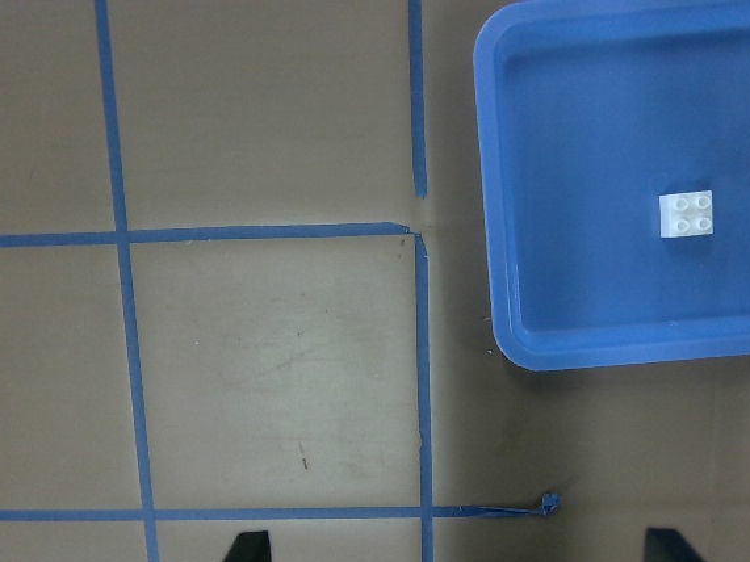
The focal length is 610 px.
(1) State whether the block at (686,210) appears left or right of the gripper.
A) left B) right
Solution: B
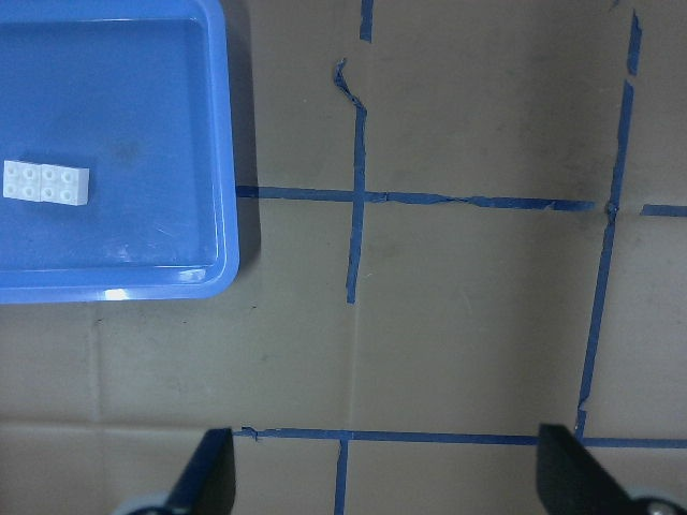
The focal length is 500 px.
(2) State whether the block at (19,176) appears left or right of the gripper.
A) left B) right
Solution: A
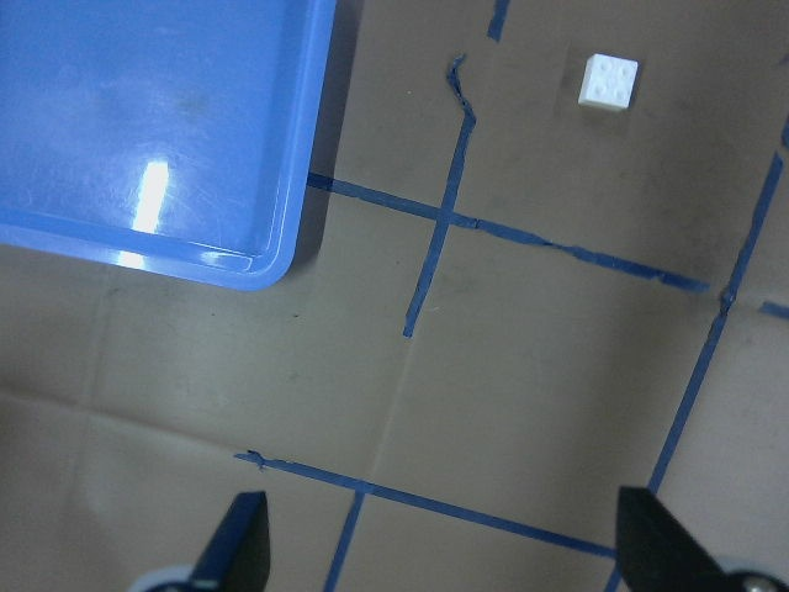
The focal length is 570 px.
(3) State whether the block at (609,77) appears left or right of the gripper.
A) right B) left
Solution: A
